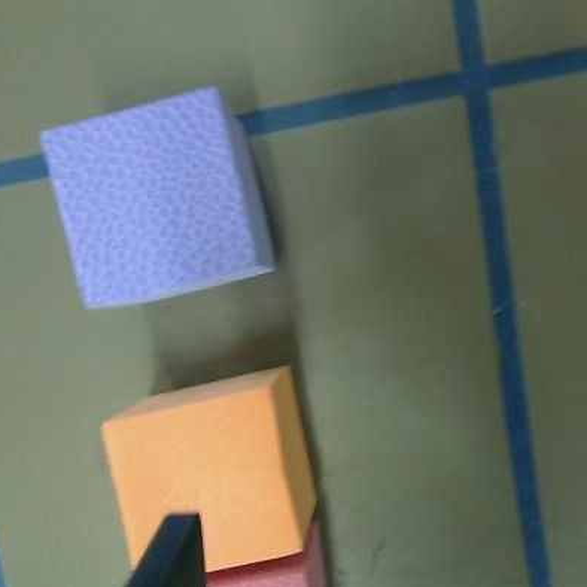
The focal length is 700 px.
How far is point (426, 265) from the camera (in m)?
0.291
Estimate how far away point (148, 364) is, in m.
0.295
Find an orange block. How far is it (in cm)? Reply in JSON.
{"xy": [216, 450], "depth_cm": 23.9}
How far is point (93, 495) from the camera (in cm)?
30.2
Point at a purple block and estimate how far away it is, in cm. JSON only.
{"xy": [152, 179], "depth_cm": 22.3}
